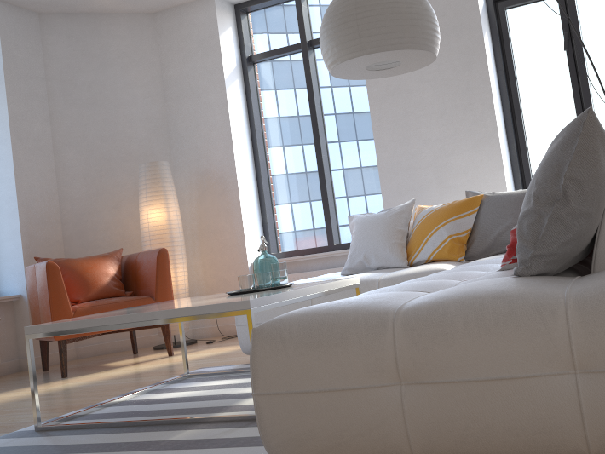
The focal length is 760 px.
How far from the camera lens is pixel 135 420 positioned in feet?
9.99

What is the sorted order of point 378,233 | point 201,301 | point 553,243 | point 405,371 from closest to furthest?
point 405,371
point 553,243
point 201,301
point 378,233

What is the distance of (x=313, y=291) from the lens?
3.28m

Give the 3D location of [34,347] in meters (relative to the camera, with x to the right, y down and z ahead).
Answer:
(-2.10, 0.95, 6.15)

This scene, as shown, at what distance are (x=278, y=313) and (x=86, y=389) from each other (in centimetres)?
117

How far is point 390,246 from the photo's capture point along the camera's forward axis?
474 centimetres

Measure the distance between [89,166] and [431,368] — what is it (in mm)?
5425

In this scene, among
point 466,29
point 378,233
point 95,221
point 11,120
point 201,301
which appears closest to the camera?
point 201,301

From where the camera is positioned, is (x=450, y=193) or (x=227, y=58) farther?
(x=227, y=58)

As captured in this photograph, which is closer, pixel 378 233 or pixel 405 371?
pixel 405 371

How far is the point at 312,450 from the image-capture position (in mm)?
1936

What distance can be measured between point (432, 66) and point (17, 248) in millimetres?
3594

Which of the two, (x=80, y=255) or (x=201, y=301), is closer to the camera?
(x=201, y=301)

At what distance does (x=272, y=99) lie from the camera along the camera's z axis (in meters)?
6.99

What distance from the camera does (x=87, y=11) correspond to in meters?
6.75

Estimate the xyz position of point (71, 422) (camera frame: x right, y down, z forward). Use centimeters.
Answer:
(-98, 83, 332)

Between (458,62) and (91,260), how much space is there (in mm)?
3177

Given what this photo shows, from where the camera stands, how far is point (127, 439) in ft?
9.14

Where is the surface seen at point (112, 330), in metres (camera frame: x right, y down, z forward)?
(-1.32, 0.72, 5.40)

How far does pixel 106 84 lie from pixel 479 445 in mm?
5757

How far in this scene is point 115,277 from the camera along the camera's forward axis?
5.79m

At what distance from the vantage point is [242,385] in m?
3.65

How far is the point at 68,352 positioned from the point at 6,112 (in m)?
2.03
